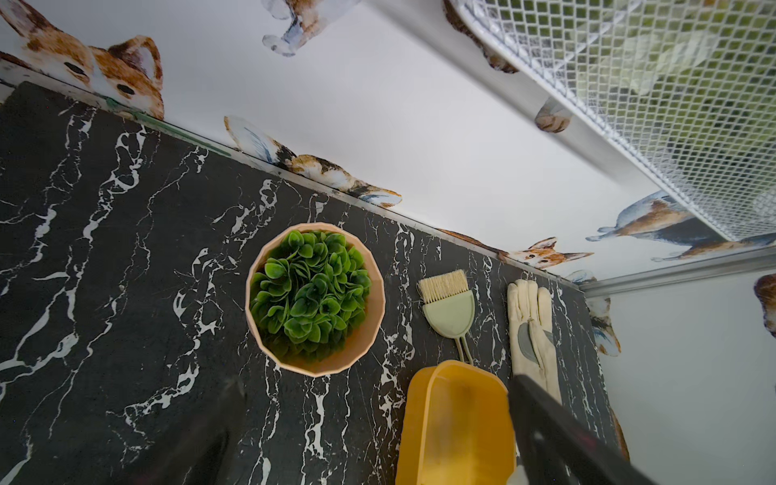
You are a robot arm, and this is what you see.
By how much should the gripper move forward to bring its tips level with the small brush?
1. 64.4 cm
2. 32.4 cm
2
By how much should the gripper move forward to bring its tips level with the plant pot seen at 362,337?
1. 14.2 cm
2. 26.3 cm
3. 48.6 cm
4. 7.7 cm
1
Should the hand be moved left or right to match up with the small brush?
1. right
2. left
1
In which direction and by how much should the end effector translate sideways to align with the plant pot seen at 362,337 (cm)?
left: 1.8 cm
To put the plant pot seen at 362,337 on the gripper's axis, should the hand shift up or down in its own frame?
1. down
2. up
1
